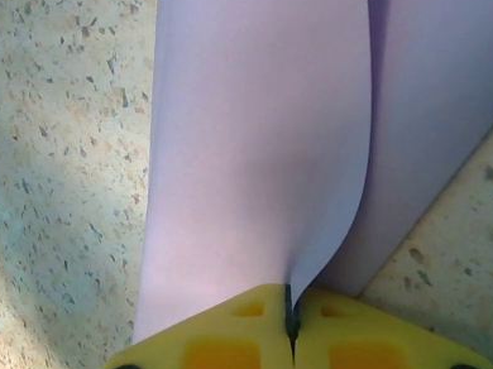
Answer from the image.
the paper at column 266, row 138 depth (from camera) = 0.086 m
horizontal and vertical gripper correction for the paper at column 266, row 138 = 0.005 m to the left / 0.033 m up
